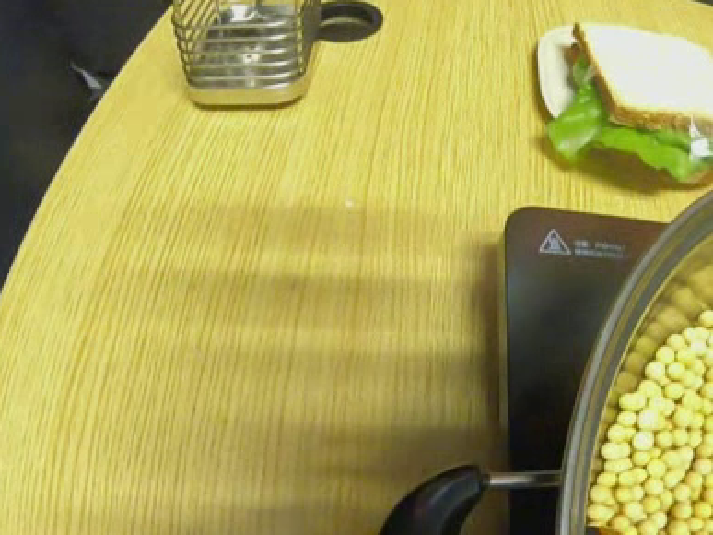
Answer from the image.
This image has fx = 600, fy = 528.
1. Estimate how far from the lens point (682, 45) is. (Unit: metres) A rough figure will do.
Maybe 0.35 m.
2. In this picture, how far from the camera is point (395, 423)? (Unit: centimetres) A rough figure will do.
Depth: 25 cm.
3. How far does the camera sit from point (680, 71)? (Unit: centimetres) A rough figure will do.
32 cm from the camera.
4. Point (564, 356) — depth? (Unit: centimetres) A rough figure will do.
Somewhere near 21 cm.
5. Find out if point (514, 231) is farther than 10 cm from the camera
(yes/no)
yes
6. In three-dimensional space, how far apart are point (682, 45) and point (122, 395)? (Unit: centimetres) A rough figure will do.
Just about 43 cm.
